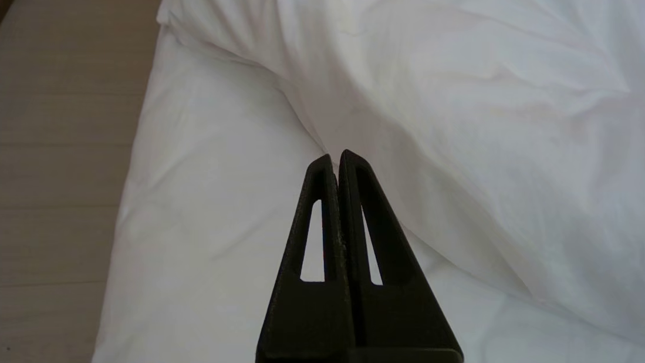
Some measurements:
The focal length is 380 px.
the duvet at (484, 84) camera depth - 0.293 m
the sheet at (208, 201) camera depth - 0.344 m
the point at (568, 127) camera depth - 0.288 m
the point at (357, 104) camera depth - 0.293 m
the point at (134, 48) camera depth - 1.202 m
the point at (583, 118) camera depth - 0.298 m
